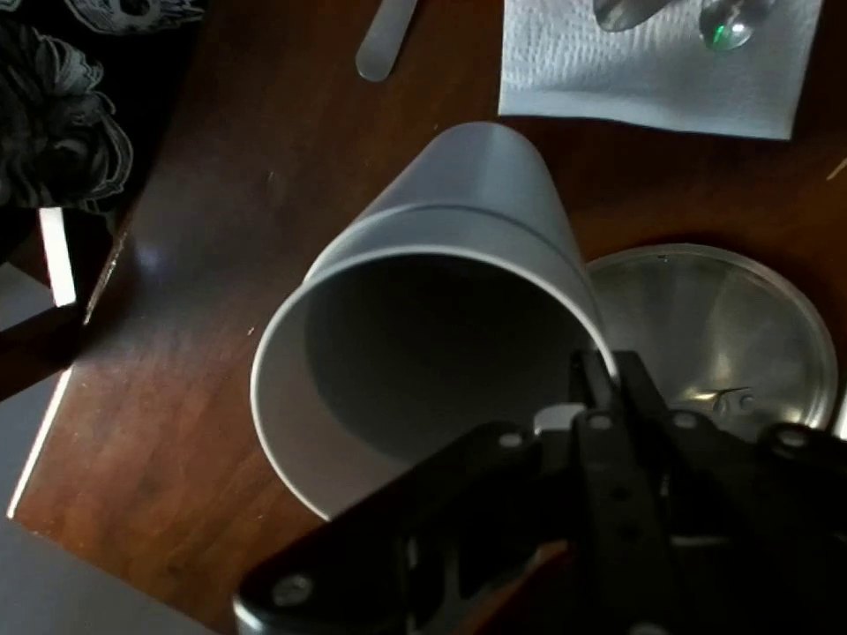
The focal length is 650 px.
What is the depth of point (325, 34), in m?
0.331
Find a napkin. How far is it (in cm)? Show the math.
Location: (641, 76)
Opposite edges: (503, 51), (805, 70)
Apparent span = √((805 - 503)² + (70 - 51)²) = 303 px
Actual span ≈ 14.2 cm
Depth = focal length · actual span / apparent span = 650 · 14.2 / 303 = 30.5 cm
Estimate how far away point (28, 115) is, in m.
0.326
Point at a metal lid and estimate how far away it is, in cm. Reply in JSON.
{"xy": [720, 324], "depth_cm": 36.9}
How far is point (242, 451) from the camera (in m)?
0.478
